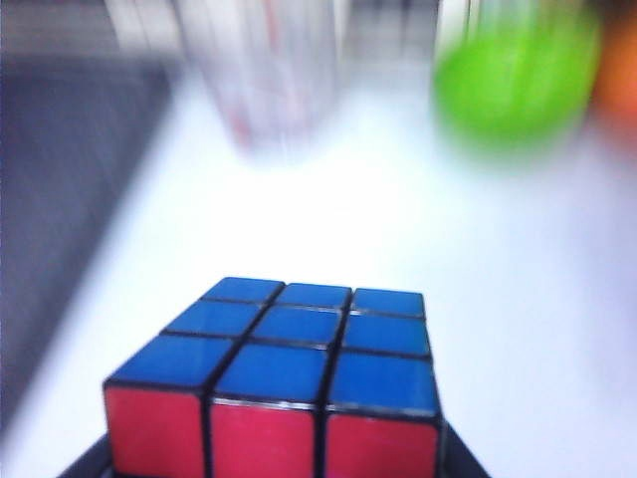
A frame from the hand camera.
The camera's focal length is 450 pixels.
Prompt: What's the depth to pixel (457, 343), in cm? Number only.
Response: 20.9

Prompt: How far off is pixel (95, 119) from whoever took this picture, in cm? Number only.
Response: 28.1

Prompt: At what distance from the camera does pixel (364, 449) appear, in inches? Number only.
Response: 2.8

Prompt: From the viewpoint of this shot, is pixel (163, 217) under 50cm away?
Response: Yep

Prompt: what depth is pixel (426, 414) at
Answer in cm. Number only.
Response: 7.0

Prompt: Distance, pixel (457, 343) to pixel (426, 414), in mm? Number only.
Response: 148

